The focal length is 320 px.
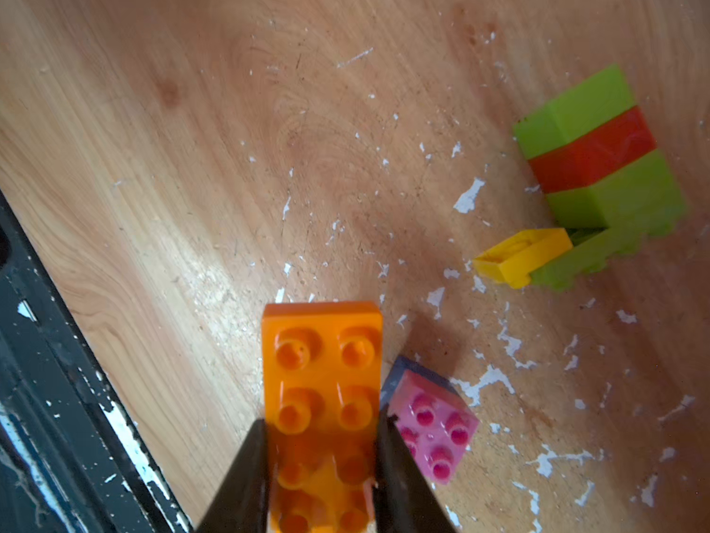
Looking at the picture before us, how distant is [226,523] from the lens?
6.1 centimetres

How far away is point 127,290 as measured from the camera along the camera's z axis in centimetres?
17.3

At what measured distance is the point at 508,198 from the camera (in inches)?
7.00

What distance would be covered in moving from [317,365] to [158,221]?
0.14 m

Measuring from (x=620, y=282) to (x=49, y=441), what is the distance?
1.108ft

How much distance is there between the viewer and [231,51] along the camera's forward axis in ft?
0.54

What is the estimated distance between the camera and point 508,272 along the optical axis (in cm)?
15.0

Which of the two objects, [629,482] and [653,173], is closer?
[653,173]

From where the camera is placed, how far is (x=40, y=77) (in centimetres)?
16.2

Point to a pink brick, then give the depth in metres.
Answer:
[433, 419], 0.140 metres

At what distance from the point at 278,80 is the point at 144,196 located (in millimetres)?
97

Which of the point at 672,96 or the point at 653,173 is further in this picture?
the point at 672,96

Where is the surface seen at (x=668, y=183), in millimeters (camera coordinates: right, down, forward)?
(135, -34, 151)

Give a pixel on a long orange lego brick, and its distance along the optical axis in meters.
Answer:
(320, 361), 0.082 meters

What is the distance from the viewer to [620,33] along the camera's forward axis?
6.83 inches

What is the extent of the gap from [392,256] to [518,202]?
0.235ft

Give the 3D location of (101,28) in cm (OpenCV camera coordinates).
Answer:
(-14.3, -12.5, 16.1)

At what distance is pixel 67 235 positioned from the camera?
0.557 ft

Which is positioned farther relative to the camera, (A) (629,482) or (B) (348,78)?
(A) (629,482)
